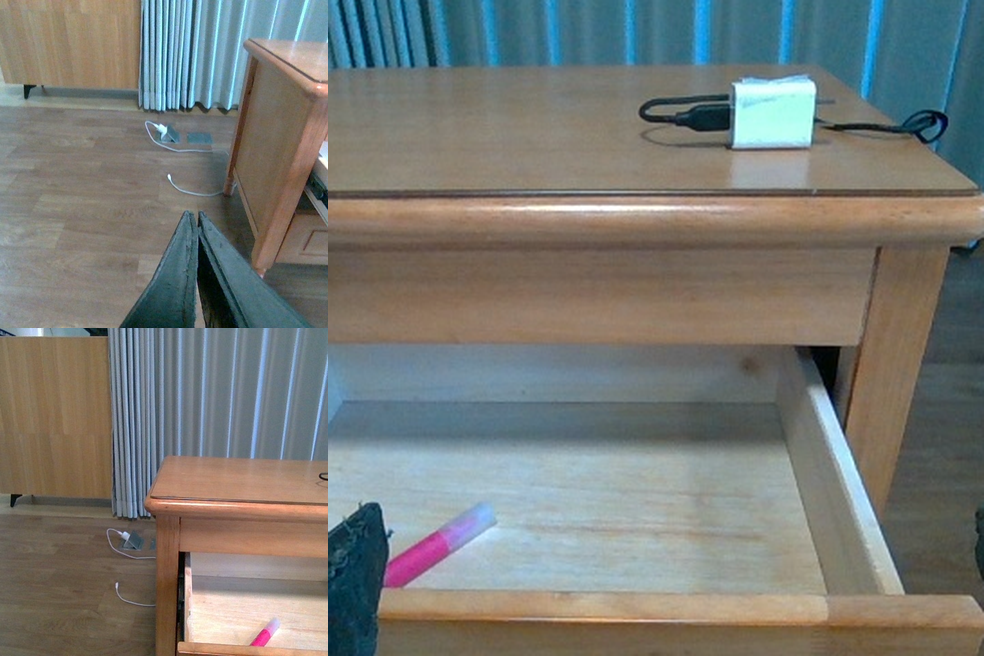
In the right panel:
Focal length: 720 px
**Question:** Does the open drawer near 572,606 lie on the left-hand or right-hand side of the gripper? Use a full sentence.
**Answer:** Relative to the end effector, the open drawer near 572,606 falls on the left.

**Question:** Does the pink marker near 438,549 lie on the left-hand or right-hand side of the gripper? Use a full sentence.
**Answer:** Relative to the end effector, the pink marker near 438,549 falls on the left.

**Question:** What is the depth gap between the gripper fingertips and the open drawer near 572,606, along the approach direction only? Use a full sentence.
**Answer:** Along the gripper's pointing direction, the open drawer near 572,606 lies ahead of the fingertips by 10.1 centimeters.

